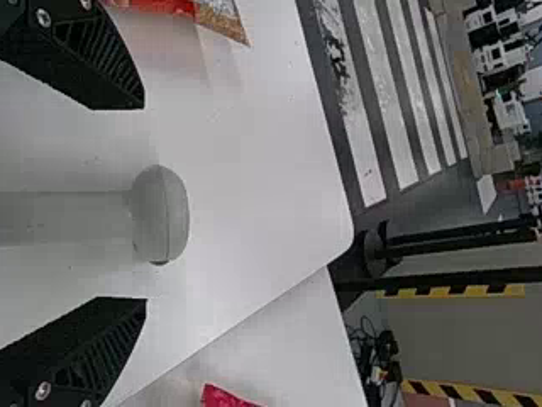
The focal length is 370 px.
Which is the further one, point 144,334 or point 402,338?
point 402,338

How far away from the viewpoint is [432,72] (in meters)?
4.69

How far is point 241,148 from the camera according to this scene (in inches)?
16.12

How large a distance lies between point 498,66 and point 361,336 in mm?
7861

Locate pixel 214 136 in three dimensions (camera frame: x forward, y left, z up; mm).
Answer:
(380, 58, 69)

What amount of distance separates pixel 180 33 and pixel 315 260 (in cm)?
31.0

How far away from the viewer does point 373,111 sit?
281.4 cm

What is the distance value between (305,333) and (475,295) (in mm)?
1799

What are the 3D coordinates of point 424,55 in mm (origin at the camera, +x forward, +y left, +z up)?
(4462, -1891, 1831)

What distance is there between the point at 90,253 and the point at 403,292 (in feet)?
7.18

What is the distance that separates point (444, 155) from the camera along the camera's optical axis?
439.6cm

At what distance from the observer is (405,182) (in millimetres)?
3094

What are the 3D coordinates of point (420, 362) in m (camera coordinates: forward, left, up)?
(2.171, -0.897, -0.949)

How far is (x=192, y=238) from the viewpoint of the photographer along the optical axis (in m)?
0.34

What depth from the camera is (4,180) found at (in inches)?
9.09

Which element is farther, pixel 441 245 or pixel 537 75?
pixel 537 75

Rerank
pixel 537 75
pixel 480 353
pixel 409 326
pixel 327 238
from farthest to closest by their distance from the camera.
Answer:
pixel 537 75 > pixel 409 326 > pixel 480 353 > pixel 327 238

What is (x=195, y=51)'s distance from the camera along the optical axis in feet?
1.25

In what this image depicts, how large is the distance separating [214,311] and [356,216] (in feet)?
6.65

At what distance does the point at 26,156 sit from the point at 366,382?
2.08m

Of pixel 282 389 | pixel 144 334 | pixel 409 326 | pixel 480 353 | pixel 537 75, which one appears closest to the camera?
pixel 144 334

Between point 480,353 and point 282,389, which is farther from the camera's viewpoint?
point 480,353

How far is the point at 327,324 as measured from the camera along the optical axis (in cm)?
55.3
